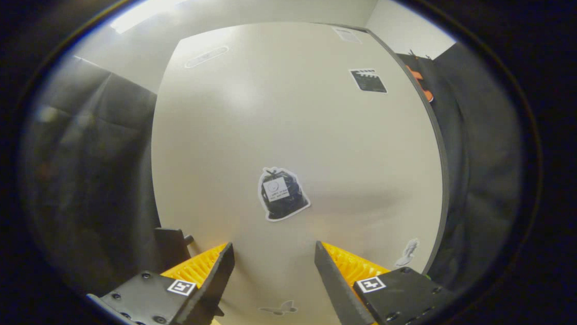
Next, the distance between the point at x=369, y=116 and the point at x=265, y=230.
Options: 6.3in | 41.0in | 22.0in | 11.8in
6.3in
Distance from camera to the point at x=265, y=230: does it exceed 13in?
Options: No | Yes
No
Need depth of the point at x=273, y=210 from the camera.
Options: 11.8in | 5.5in
5.5in
how far is it the point at x=213, y=158 to the point at x=192, y=206
Options: 3.4in | 1.7in | 1.2in | 2.4in
2.4in
how far away is the point at x=366, y=182 from the point at x=273, y=210
Options: 15.1in | 3.5in | 7.2in
3.5in
does the point at x=366, y=182 sit further than 13in away from the lens
Options: No | Yes
No
